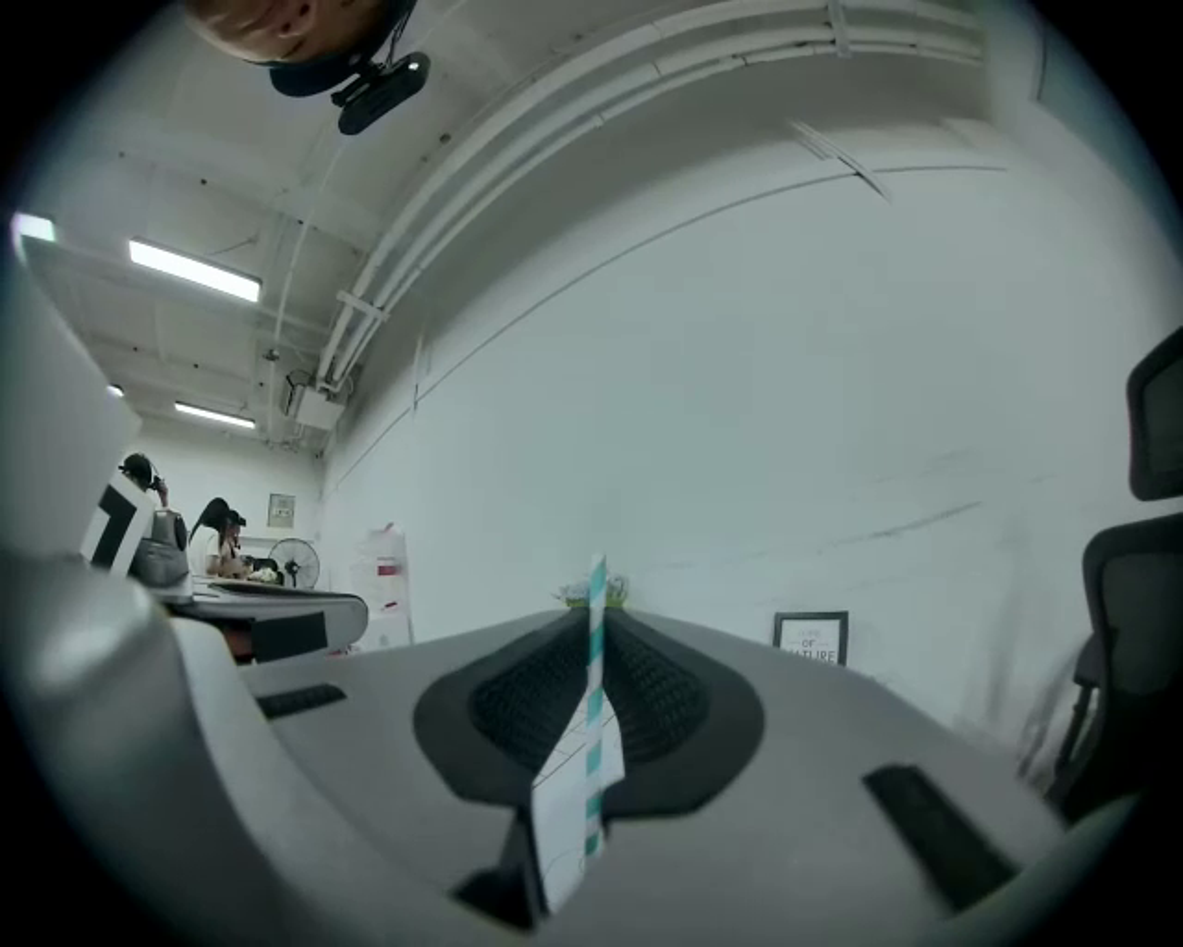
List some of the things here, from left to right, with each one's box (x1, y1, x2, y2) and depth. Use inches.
- green plant: [555, 573, 628, 609], 27.6 in
- black framed sign: [773, 612, 848, 666], 17.4 in

